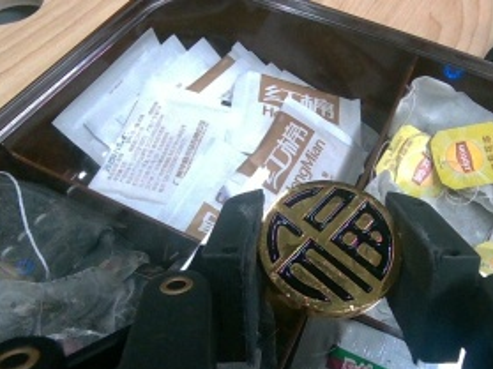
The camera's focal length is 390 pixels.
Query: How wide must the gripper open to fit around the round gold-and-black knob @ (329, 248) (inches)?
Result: 1.3 in
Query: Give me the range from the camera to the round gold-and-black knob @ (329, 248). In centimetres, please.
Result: 8.7 cm
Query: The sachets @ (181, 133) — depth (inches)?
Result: 6.8 in
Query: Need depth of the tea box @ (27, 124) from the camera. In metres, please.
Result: 0.143 m
